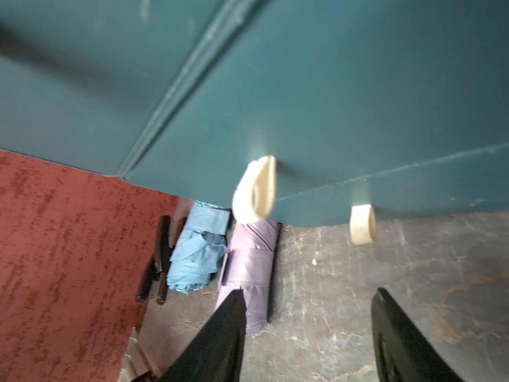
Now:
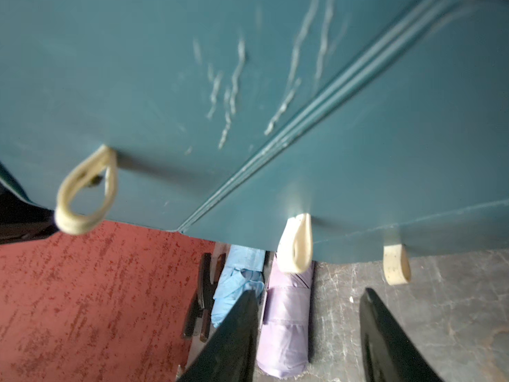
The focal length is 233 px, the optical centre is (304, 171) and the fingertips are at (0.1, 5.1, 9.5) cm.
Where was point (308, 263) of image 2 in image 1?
[269, 216]
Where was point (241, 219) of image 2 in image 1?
[194, 160]
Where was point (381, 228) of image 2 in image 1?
[352, 182]
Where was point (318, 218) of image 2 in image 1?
[284, 163]
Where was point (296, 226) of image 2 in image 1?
[258, 169]
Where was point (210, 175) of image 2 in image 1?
[140, 79]
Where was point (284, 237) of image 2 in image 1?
[243, 182]
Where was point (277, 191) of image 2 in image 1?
[234, 118]
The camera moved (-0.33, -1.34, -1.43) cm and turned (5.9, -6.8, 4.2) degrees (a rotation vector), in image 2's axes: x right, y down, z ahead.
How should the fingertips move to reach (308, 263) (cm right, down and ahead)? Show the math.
In image 1: (269, 216)
Lens distortion: small, but non-square pixels can throw off triangulation
Depth ≈ 9.8 cm
Right of the camera ≈ 0.2 cm
Down from the camera ≈ 3.7 cm
Offset = (right, down, depth) - fingertips = (0.2, 3.7, 9.8) - (0.1, 5.1, 9.5) = (0.1, -1.4, 0.3) cm
Between the fingers? maybe
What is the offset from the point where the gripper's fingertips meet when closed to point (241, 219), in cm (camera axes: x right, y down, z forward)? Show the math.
In image 1: (194, 160)
Lens distortion: small, but non-square pixels can throw off triangulation
Depth ≈ 11.8 cm
Right of the camera = (x - centre x) · depth / focal length = (241 - 304) · 11.8 / 233 = -3.2 cm
Down from the camera = (y - centre y) · depth / focal length = (219 - 171) · 11.8 / 233 = 2.4 cm
Offset = (right, down, depth) - fingertips = (-3.2, 2.4, 11.8) - (0.1, 5.1, 9.5) = (-3.3, -2.7, 2.3) cm
Between the fingers? no
